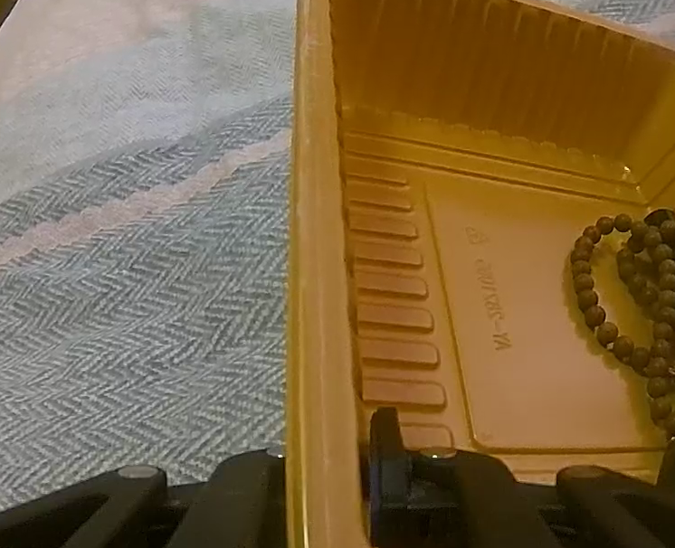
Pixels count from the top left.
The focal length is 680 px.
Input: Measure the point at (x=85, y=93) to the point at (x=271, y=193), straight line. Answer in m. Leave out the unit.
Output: 0.284
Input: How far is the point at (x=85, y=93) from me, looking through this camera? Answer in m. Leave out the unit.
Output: 0.565
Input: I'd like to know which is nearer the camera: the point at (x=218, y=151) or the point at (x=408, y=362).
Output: point at (x=408, y=362)
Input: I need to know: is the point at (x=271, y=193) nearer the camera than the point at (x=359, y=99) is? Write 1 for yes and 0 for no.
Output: 0
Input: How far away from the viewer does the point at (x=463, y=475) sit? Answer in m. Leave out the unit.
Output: 0.102
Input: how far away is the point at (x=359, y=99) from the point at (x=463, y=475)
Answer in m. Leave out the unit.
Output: 0.218
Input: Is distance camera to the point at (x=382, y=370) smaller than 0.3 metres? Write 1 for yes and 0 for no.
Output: 1
